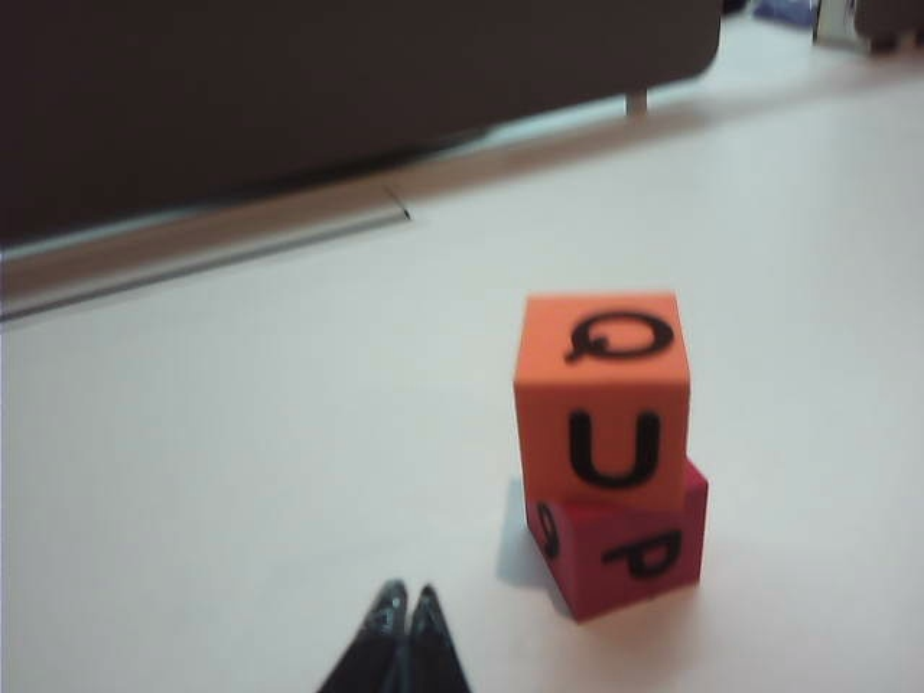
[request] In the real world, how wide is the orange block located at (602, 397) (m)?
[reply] 0.051 m
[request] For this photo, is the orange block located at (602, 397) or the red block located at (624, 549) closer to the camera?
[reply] the orange block
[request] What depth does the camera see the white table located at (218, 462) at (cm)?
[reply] 34.5 cm
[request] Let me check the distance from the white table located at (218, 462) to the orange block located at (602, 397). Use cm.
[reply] 23.1 cm
